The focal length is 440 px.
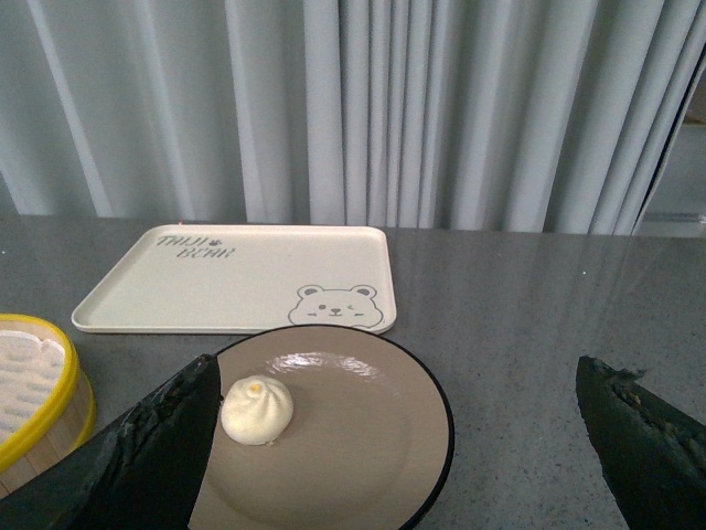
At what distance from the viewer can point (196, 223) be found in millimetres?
743

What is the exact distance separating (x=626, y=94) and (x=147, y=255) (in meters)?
0.719

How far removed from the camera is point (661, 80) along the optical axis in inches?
23.06

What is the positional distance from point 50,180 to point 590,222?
3.035 ft

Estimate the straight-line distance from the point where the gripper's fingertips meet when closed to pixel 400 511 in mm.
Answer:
222

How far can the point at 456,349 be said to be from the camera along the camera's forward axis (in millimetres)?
473

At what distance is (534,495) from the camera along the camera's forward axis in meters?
0.328

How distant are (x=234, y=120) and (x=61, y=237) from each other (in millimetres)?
340

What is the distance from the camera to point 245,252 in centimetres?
66.3

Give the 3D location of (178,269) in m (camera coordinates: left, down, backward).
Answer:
(0.246, -0.001, -0.615)

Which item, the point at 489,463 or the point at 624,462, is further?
the point at 489,463

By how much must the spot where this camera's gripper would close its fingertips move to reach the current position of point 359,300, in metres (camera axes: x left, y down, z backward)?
(0.001, 0.016, -0.451)

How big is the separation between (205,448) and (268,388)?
0.268 m

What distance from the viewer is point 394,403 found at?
0.371 m

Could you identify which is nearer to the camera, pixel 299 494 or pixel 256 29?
pixel 299 494

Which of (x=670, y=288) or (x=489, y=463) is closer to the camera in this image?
(x=489, y=463)

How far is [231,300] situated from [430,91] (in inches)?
15.78

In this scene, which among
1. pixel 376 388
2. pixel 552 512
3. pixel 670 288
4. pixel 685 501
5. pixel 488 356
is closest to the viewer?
pixel 685 501

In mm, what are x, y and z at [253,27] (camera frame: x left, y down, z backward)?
(135, -327, -586)

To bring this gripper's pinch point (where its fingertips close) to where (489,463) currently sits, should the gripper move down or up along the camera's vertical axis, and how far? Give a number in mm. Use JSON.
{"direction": "down", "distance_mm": 133}

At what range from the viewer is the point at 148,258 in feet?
2.110

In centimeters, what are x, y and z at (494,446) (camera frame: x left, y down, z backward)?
(-11.8, 14.7, -36.6)

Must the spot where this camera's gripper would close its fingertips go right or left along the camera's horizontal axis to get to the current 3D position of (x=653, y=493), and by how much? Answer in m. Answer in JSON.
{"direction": "right", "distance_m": 0.045}

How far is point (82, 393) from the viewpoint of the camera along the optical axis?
0.368 m

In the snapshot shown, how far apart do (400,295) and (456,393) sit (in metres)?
0.175

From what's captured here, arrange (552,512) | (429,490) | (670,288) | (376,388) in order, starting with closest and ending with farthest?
(429,490), (552,512), (376,388), (670,288)

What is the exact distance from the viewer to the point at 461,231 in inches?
29.16
